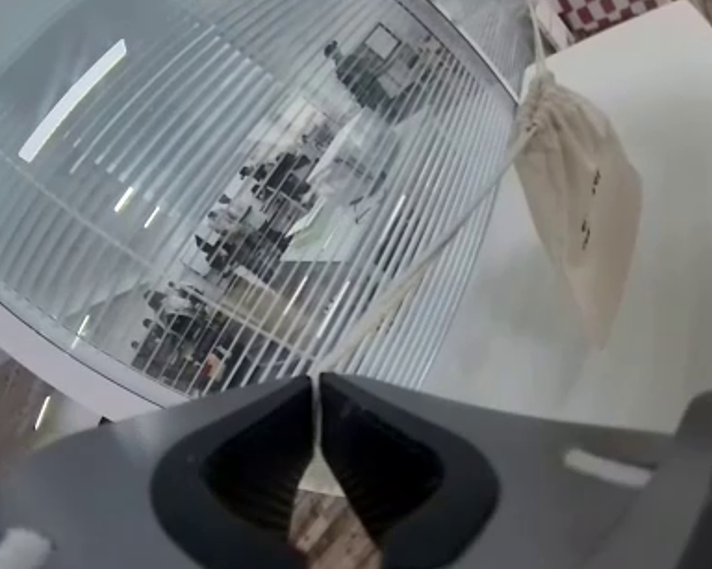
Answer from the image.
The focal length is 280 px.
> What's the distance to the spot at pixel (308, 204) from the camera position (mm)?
350
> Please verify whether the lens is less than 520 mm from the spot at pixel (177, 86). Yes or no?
Yes.
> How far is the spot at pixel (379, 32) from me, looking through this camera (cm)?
40.1
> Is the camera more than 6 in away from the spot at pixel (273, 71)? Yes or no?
Yes.
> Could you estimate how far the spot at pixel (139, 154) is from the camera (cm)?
22.6
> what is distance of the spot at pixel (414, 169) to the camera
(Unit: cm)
44.9
